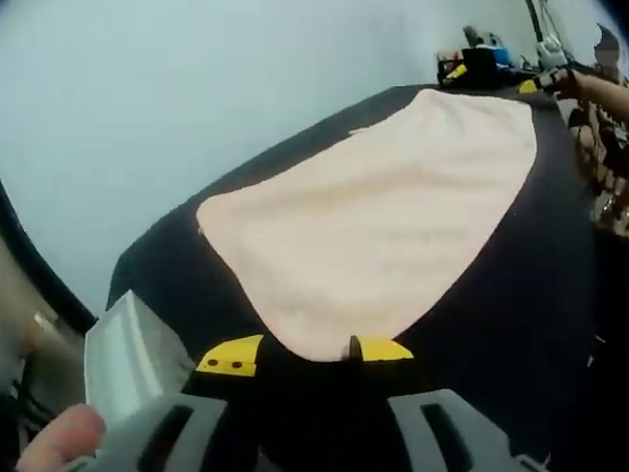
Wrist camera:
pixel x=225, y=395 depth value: 6.2 cm
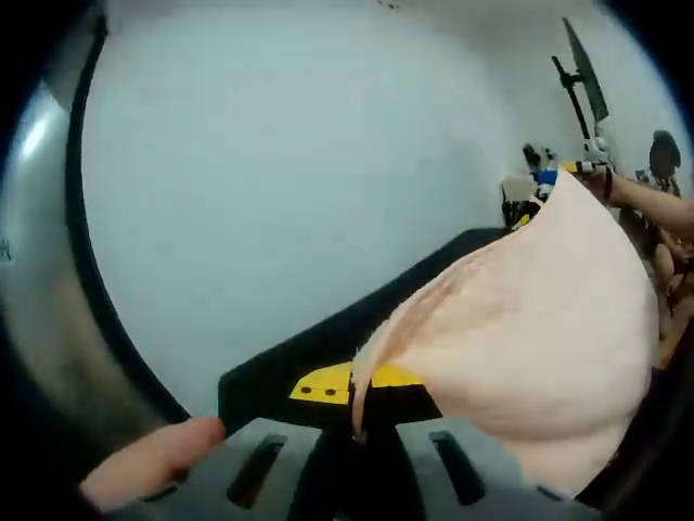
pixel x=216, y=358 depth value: 50.2 cm
